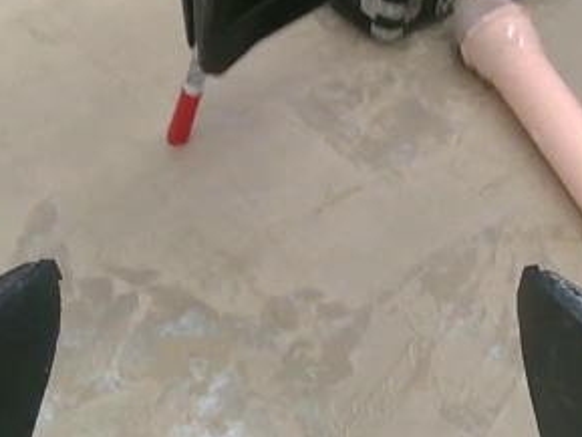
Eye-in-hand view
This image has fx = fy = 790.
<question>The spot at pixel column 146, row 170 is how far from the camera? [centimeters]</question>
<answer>41.2 centimeters</answer>
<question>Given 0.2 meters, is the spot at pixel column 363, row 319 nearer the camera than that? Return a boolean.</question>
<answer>false</answer>
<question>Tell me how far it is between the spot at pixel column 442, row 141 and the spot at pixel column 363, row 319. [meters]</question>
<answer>0.136 meters</answer>
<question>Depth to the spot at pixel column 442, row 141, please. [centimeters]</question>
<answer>45.6 centimeters</answer>
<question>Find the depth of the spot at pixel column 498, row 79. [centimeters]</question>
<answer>47.0 centimeters</answer>
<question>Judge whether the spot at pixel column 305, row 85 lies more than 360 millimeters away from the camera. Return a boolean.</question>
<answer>true</answer>
